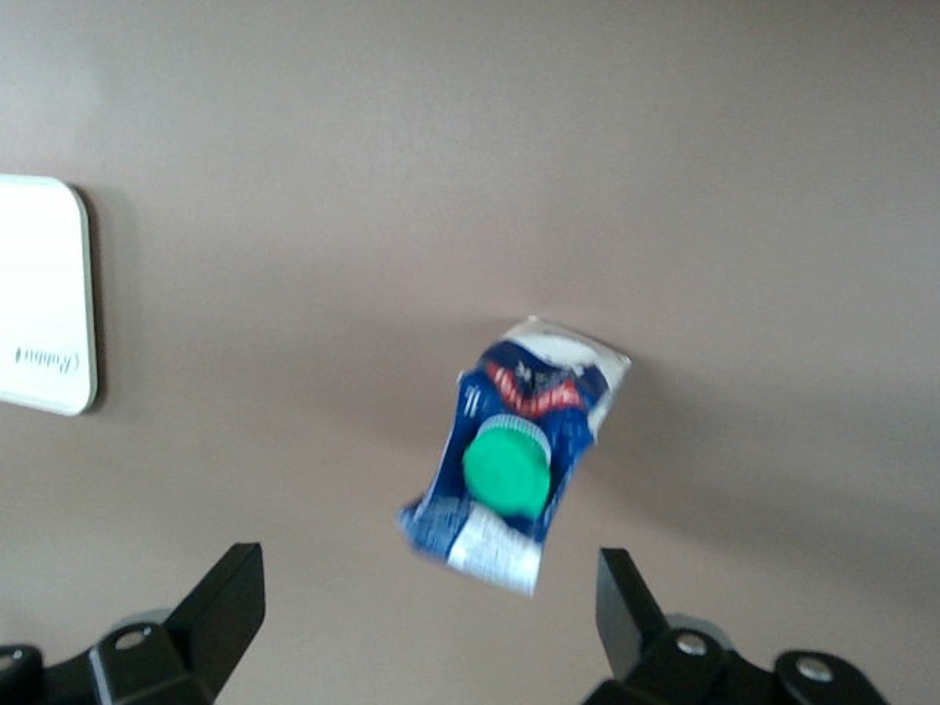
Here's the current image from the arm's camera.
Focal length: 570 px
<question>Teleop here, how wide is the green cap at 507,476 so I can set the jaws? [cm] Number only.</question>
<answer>3.4</answer>
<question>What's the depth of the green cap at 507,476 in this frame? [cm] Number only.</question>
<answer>22.2</answer>
